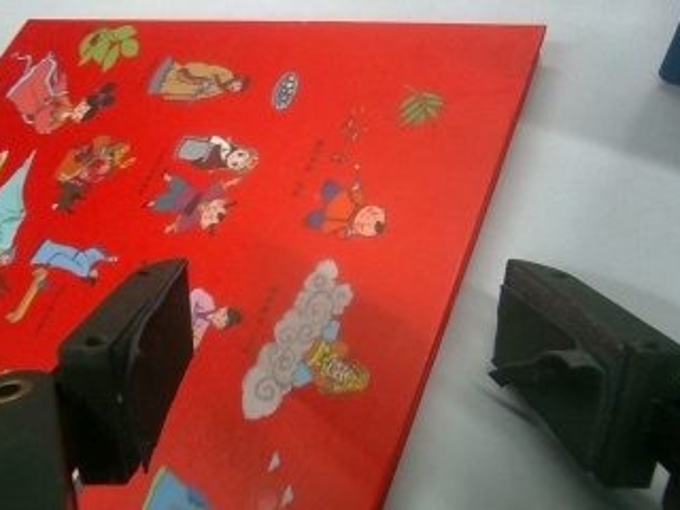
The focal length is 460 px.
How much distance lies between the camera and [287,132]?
0.466ft

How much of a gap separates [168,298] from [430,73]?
0.315 feet

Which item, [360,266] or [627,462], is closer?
[627,462]

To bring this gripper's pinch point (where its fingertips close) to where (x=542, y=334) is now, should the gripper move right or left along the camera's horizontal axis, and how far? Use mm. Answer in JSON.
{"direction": "right", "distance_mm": 35}

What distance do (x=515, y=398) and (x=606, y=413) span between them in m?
0.039

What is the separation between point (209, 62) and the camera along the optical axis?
0.562ft

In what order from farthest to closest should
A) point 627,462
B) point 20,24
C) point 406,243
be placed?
point 20,24 > point 406,243 > point 627,462

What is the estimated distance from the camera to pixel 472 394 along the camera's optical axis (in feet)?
0.358

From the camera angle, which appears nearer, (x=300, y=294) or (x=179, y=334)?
(x=179, y=334)

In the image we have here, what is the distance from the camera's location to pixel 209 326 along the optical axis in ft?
0.379

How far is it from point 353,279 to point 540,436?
2.05 inches

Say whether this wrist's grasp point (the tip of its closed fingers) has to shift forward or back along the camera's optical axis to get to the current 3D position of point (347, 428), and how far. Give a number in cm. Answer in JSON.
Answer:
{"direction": "back", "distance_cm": 1.9}

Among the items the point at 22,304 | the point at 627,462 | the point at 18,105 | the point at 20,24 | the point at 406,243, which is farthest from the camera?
the point at 20,24

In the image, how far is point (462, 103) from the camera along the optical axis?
0.433 feet

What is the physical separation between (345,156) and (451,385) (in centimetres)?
6.5

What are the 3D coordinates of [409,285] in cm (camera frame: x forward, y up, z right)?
(10.1, -0.7, 1.5)

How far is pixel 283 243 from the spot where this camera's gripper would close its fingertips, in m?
0.019

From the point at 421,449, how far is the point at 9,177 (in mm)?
188

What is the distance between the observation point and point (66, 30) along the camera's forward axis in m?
0.211

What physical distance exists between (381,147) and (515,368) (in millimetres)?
65

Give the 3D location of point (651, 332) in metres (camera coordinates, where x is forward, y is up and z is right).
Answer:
(0.068, -0.011, 0.043)

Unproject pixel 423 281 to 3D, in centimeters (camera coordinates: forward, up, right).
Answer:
(10.1, -0.6, 1.8)

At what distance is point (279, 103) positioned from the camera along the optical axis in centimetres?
15.1

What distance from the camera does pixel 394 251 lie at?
106 mm

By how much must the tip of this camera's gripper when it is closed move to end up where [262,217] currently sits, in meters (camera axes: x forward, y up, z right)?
(0.015, 0.017, -0.021)

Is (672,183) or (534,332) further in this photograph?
(672,183)

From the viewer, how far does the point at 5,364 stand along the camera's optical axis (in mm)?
139
